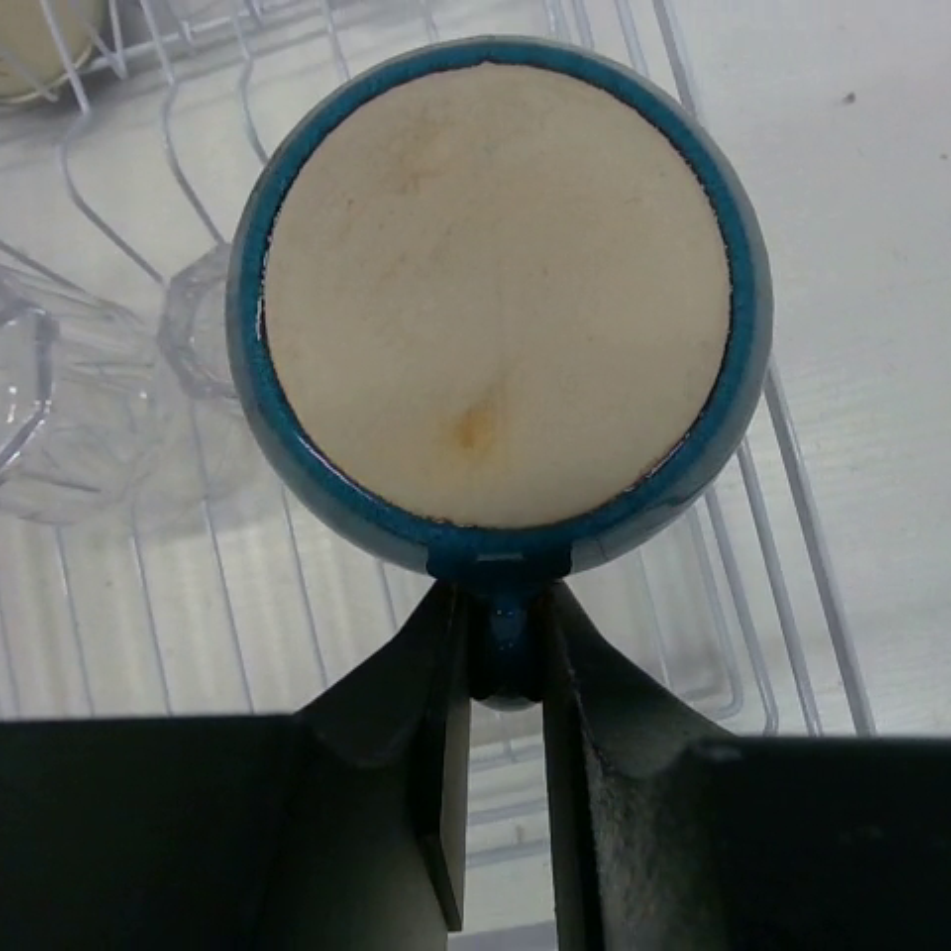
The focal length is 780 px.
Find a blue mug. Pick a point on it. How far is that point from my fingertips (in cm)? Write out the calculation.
Where the fingertips would meet: pixel (503, 581), depth ≈ 14.9 cm
Blue mug: pixel (502, 565), depth ≈ 10.5 cm
Ahead = object depth − fingertip depth = 10.5 − 14.9 = -4.4 cm
Right of the fingertips ≈ 0.0 cm
Down from the fingertips ≈ -0.7 cm
Straight-line distance = √(ahead² + right² + down²) = √((-4.4)² + 0.0² + (-0.7)²) = 4.5 cm
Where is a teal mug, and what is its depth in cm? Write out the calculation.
Location: (387, 262)
Edge pixels: (305, 503), (690, 118)
Apparent size = √((690 − 305)² + (503 − 118)²) = 544 px
True size ≈ 7.3 cm
Depth = focal length × true size / apparent size = 780 × 7.3 / 544 = 10.5 cm
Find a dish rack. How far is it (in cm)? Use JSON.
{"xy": [228, 609], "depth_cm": 30.6}
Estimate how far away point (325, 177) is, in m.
0.102
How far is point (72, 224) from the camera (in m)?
0.330
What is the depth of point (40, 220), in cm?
33.2
